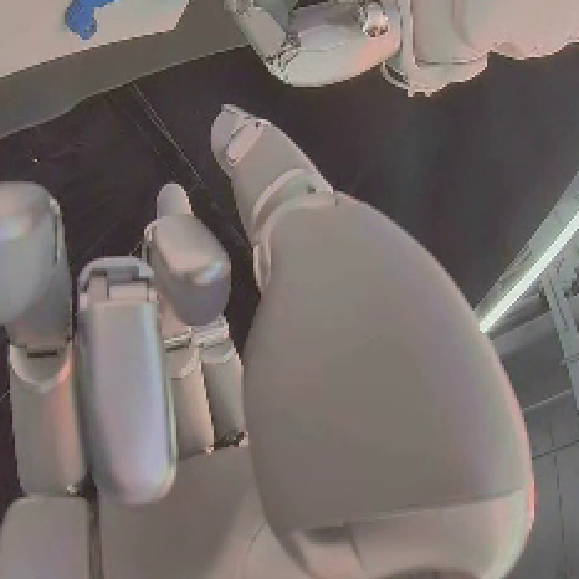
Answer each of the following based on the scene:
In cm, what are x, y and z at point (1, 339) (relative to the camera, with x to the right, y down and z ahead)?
(-56.2, 9.4, 51.2)

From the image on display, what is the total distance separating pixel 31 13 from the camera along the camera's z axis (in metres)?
0.150

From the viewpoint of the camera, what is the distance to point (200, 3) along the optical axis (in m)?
0.339

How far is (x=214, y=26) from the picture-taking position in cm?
42.2

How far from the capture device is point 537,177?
2.904 ft

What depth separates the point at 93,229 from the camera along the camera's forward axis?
2.245 ft

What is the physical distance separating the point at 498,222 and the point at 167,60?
1018 mm

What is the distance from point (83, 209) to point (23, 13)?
59.8cm

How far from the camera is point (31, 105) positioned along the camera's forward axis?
0.221 m

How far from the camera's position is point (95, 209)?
689 millimetres

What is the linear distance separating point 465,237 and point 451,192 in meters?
0.137

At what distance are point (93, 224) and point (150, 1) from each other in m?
0.543

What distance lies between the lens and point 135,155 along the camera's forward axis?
0.768 meters

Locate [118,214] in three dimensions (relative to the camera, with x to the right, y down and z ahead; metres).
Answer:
(-0.412, -0.138, 0.732)

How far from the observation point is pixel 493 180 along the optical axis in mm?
900

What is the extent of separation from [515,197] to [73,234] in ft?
4.076

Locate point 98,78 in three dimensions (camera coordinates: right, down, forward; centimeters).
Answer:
(-20.0, -17.3, 28.5)
